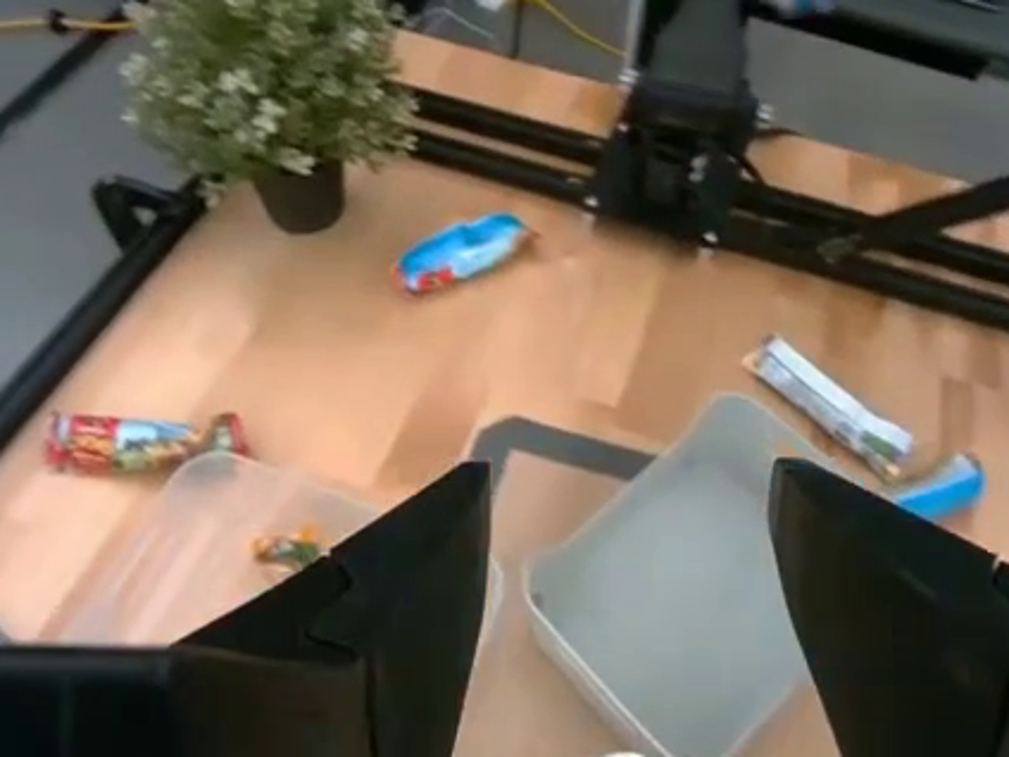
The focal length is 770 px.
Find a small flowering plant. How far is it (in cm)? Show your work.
Location: (262, 91)
Opposite edges: (125, 63), (390, 41)
Apparent span = √((390 - 125)² + (63 - 41)²) = 266 px
True span ≈ 18.4 cm
Distance from the camera = focal length · true span / apparent span = 770 · 18.4 / 266 = 53.3 cm
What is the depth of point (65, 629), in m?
0.46
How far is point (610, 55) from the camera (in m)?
2.23
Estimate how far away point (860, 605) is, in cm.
7.8
